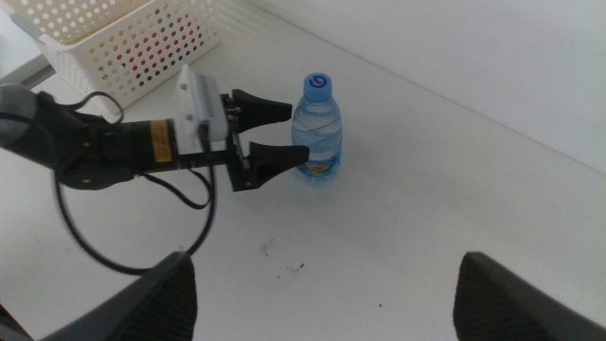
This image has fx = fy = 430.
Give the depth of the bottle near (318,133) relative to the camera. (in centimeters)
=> approx. 49.6 centimeters
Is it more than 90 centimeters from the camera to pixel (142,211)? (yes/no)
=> no
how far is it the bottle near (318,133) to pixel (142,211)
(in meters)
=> approx. 0.251 meters
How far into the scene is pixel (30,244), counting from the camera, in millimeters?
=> approx. 527 millimeters
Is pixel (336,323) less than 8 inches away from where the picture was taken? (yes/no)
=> no
